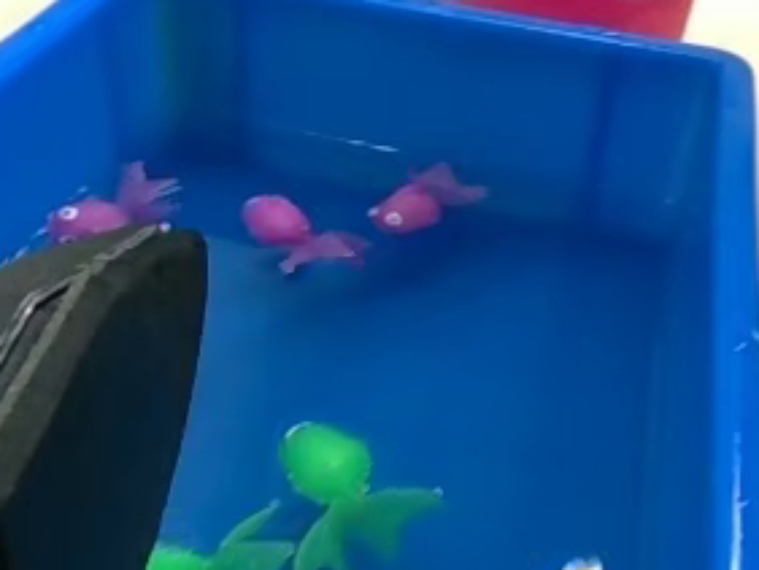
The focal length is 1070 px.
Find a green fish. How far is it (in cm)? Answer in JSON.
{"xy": [325, 463], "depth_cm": 22.7}
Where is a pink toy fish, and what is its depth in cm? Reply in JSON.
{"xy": [414, 206], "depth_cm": 33.0}
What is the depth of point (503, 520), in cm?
23.3
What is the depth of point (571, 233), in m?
0.331
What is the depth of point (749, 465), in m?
0.179
